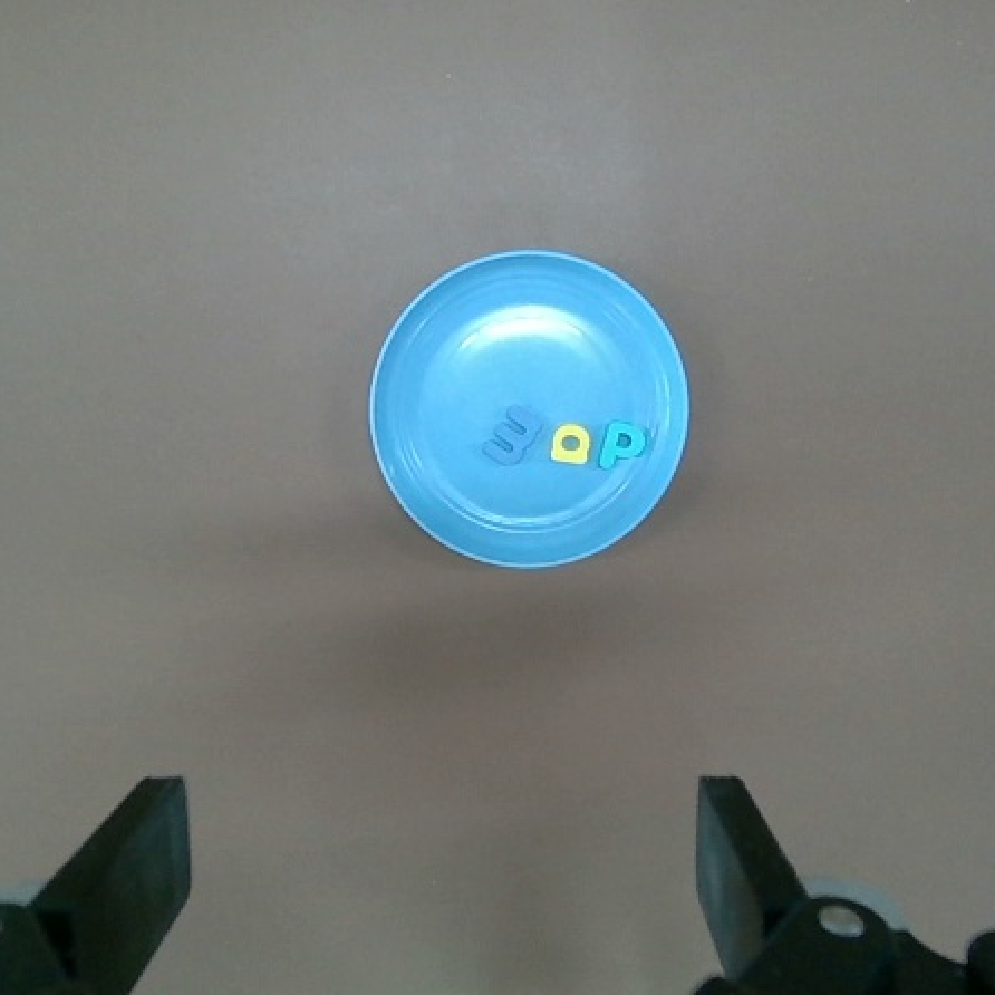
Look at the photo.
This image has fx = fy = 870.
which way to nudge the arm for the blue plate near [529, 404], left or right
Right.

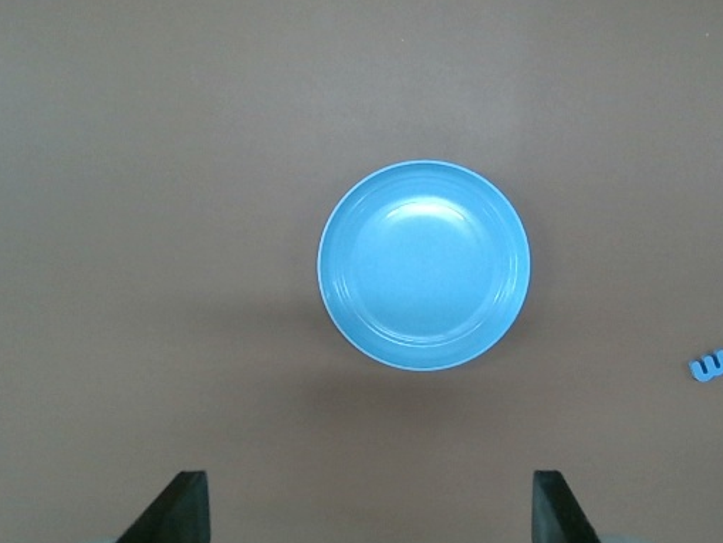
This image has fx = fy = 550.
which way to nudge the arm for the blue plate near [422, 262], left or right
Right.

